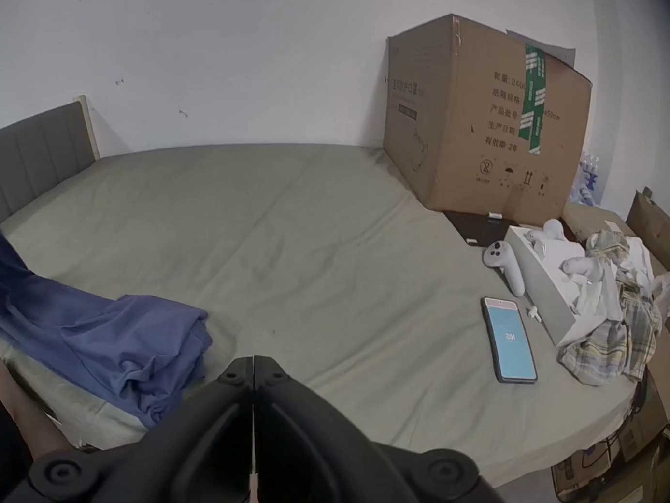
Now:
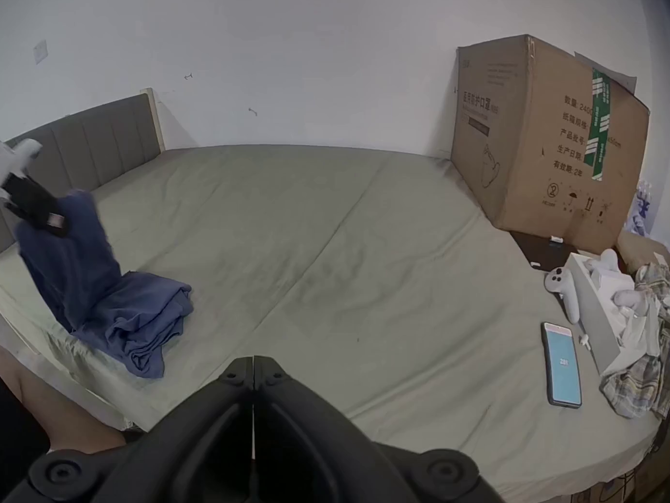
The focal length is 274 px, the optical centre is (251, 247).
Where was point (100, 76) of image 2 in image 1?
[36, 85]
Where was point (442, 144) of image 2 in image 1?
[374, 134]
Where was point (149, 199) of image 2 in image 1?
[79, 207]
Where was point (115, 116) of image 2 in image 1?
[47, 126]
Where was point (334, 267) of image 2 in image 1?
[252, 259]
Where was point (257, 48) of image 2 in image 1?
[187, 49]
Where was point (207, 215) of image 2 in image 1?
[131, 219]
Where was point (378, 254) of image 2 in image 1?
[299, 243]
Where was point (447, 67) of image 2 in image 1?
[377, 58]
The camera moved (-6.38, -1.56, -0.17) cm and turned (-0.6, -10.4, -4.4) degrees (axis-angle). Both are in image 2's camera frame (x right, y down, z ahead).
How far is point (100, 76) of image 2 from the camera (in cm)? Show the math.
In image 1: (36, 85)
Lens distortion: too large to triangulate
Depth by eye ≈ 137.9 cm
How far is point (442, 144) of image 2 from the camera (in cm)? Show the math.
In image 1: (374, 134)
Lens distortion: too large to triangulate
Depth by eye ≈ 96.4 cm
